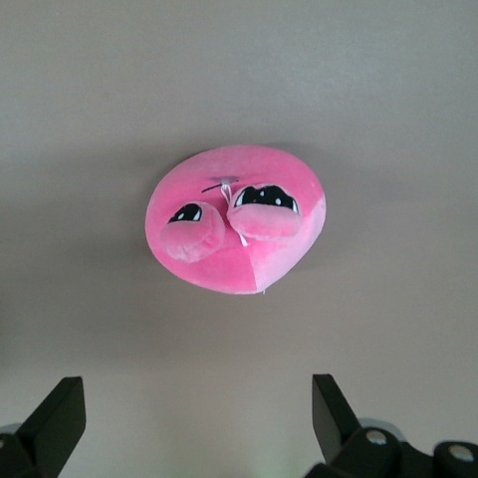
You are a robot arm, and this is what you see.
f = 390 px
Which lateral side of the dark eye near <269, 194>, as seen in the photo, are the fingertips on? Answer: left
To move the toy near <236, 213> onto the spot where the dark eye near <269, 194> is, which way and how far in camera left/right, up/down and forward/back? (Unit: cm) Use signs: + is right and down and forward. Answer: (2.6, -1.6, 0.9)
